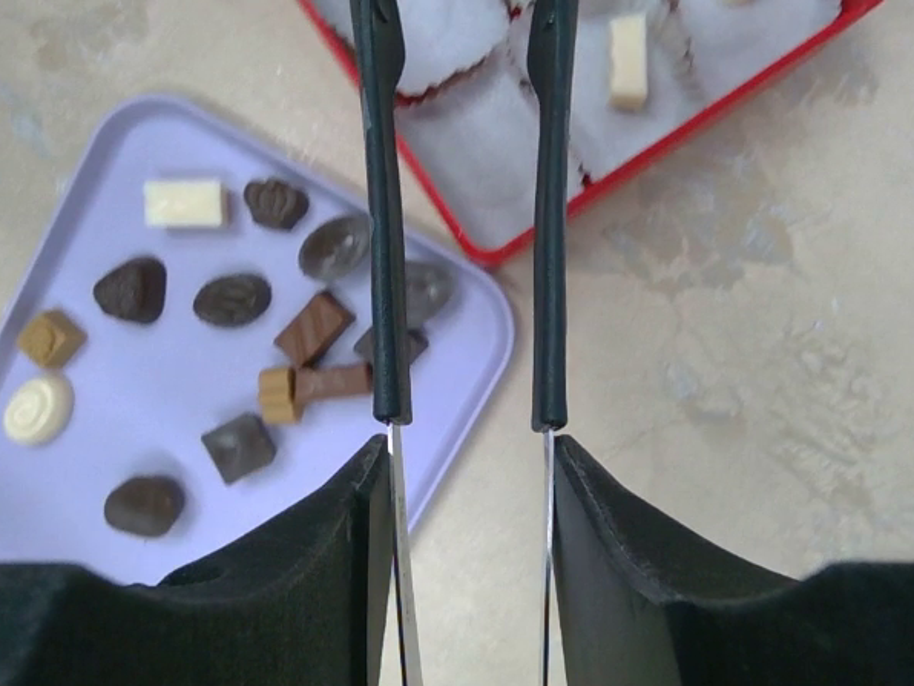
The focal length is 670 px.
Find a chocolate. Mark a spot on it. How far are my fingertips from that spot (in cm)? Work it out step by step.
Where the fingertips would meet: at (472, 447), depth ~ 15.0 cm
Chocolate: at (131, 287), depth ~ 31.0 cm
Forward = object depth - fingertip depth = 31.0 - 15.0 = 16.0 cm
Right of the fingertips ~ -16.2 cm
Down from the fingertips ~ -5.8 cm
Distance = sqrt(forward**2 + right**2 + down**2) = sqrt(16.0**2 + (-16.2)**2 + (-5.8)**2) = 23.5 cm
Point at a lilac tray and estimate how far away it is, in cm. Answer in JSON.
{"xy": [163, 376], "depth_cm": 32.7}
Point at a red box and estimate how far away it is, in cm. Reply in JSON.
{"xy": [483, 260], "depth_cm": 26.7}
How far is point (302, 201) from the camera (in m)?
0.31
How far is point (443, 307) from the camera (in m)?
0.32
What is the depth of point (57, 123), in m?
0.32
